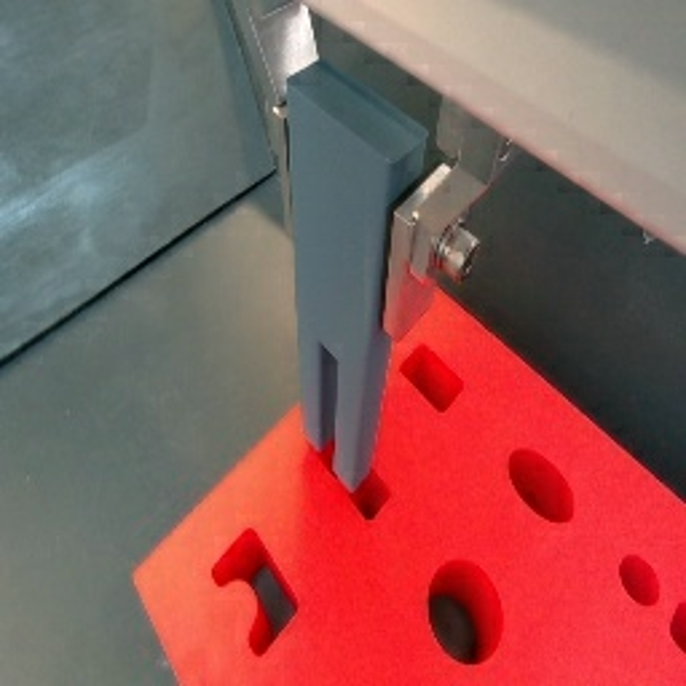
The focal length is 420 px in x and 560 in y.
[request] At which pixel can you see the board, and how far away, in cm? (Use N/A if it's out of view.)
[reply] x=574, y=577, 20 cm
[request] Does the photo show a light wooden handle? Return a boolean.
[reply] False
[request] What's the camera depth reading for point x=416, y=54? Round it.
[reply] 8 cm
